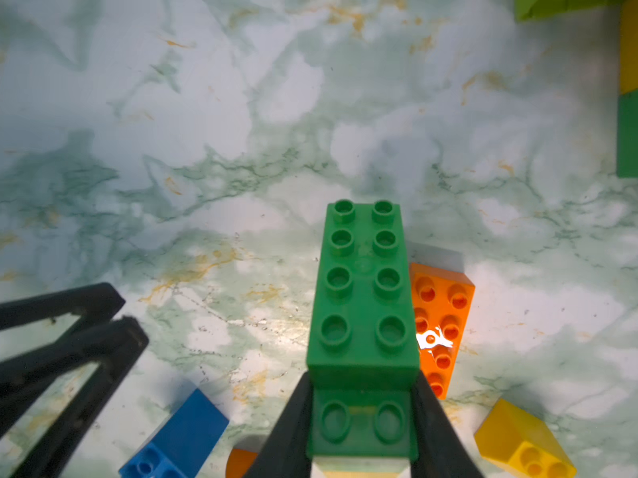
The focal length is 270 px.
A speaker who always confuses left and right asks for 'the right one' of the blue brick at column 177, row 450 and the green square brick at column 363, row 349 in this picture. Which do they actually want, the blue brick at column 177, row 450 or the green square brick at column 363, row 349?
the blue brick

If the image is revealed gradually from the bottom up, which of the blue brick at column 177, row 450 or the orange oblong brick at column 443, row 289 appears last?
the orange oblong brick

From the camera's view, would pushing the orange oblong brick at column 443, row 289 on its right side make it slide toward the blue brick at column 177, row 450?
yes

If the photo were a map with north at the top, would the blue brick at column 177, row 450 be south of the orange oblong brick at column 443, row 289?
yes

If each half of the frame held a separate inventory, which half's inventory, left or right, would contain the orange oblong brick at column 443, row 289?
right

